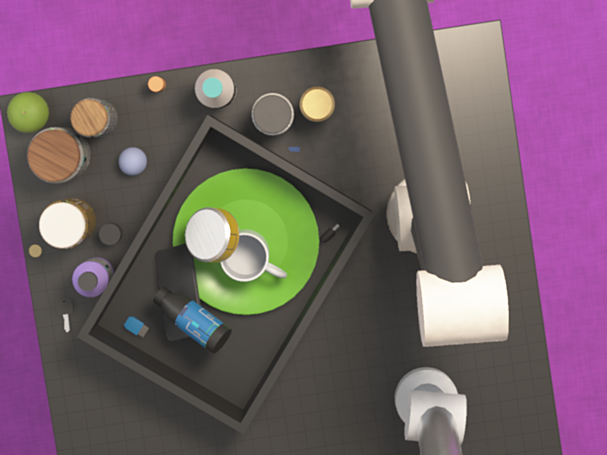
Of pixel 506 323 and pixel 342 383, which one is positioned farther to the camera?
pixel 342 383

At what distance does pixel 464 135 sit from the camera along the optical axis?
2490mm

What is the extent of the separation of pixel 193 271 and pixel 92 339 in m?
0.195

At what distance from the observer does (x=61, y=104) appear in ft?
8.145

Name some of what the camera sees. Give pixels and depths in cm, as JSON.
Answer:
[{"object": "bottle", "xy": [215, 89], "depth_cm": 231.0}]

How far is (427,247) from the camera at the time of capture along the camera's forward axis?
6.668 feet

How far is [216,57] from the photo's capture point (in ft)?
11.132

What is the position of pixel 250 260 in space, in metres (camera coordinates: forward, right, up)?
(2.490, -0.087, -0.053)

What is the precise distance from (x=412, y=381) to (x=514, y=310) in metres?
0.204

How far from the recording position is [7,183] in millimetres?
3408

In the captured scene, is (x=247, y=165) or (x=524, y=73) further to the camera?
(x=524, y=73)

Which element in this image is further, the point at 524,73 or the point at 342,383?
the point at 524,73

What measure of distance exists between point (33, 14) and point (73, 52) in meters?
0.121

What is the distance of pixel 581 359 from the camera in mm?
3442

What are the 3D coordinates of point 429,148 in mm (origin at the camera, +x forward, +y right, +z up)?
(2019, 165, 104)

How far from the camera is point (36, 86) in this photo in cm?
339.4

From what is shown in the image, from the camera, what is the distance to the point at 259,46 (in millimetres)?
3392

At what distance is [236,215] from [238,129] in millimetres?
140
